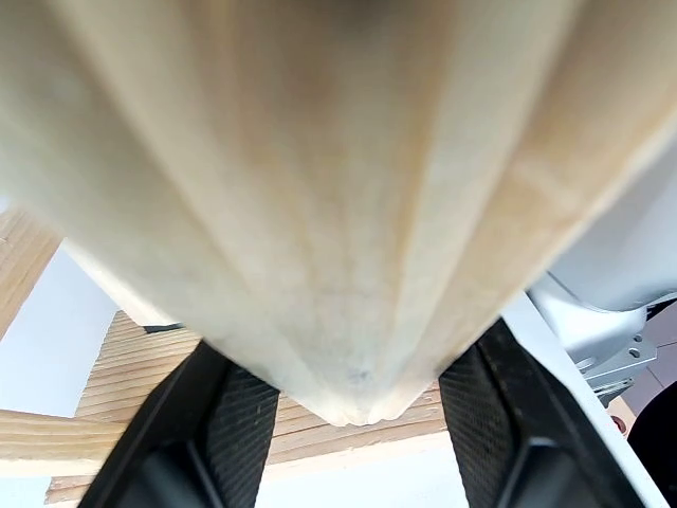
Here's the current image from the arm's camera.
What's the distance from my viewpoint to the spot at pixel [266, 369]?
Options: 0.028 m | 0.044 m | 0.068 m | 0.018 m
0.068 m
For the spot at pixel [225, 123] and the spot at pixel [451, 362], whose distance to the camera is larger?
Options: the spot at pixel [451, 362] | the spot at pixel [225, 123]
the spot at pixel [451, 362]
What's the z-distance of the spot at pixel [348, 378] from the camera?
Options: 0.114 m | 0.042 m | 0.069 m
0.069 m
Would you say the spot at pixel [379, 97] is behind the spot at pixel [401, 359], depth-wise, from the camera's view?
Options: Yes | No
No
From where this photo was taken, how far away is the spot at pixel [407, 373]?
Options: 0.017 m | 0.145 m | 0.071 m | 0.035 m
0.071 m
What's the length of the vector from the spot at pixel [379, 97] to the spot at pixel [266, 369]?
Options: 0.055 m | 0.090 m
0.055 m
